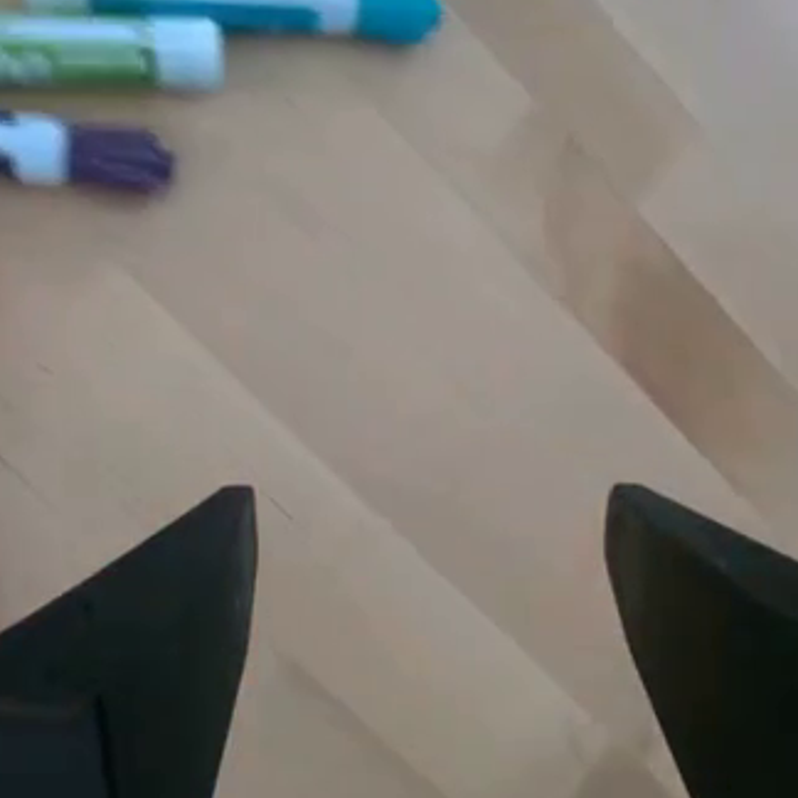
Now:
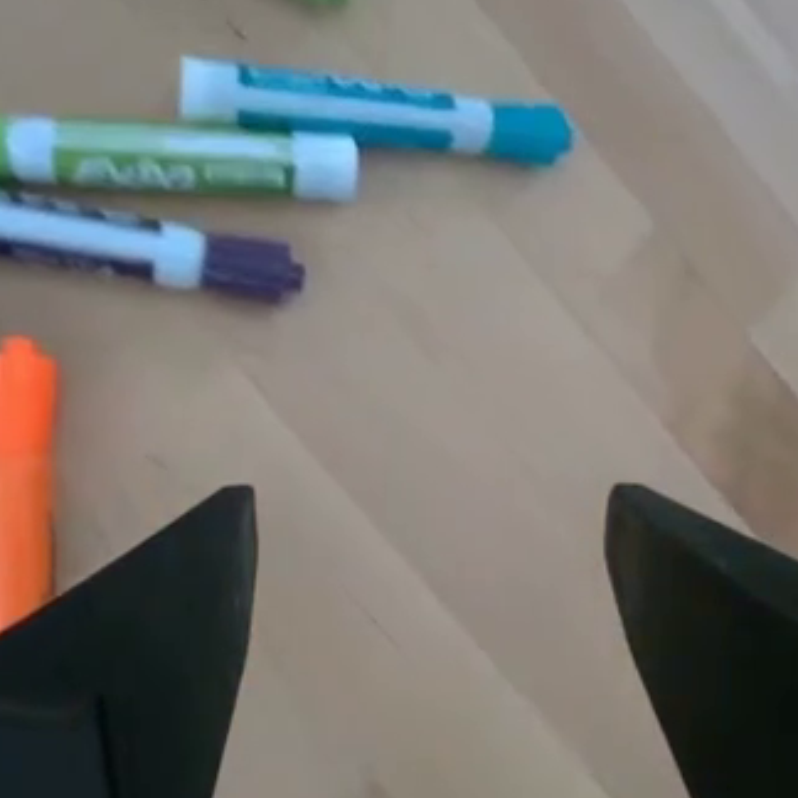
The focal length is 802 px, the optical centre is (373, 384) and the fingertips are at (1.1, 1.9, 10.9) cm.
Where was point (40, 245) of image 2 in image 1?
out of view
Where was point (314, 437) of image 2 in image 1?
[201, 327]
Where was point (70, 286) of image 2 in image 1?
out of view
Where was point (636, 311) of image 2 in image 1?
[521, 187]
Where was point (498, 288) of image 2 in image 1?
[378, 169]
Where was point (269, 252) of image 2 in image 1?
[137, 141]
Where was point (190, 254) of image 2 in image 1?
[51, 147]
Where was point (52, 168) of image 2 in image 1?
out of view
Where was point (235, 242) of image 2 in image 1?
[98, 133]
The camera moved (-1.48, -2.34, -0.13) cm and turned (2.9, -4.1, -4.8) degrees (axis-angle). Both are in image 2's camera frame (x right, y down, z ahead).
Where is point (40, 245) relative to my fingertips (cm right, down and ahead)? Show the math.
In image 1: out of view, so can't triangulate
Depth ≈ 21.2 cm
Right of the camera = (x - centre x) * depth / focal length = (40 - 373) * 21.2 / 802 = -8.8 cm
Down from the camera = (y - centre y) * depth / focal length = (245 - 384) * 21.2 / 802 = -3.7 cm
Offset = (right, down, depth) - fingertips = (-8.8, -3.7, 21.2) - (1.1, 1.9, 10.9) = (-9.9, -5.6, 10.3) cm
Between the fingers? no
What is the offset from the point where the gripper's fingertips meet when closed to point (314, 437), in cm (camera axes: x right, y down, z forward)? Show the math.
In image 1: (201, 327)
Lens distortion: small
Corrected for the turn = (201, 327) rotated by (-2.9, 4.1, 4.8) degrees = (264, 357)
Disparity in y = 357 - 437 = -80 px
Pixels from centre = 357 - 384 = -27 px
Depth = (focal length * move down - pixels from centre * move ahead) / disparity = (802 * (-2.34) - (-27) * (-0.13)) / (-80) = (-1876.68 - 3.51) / (-80) = -1880.19 / (-80) = 23.5 cm
Right of the camera = (x - centre x) * depth / focal length = (314 - 373) * 23.5 / 802 = -1.7 cm
Down from the camera = (y - centre y) * depth / focal length = (437 - 384) * 23.5 / 802 = 1.6 cm
Offset = (right, down, depth) - fingertips = (-1.7, 1.6, 23.5) - (1.1, 1.9, 10.9) = (-2.8, -0.3, 12.6) cm
Between the fingers? no
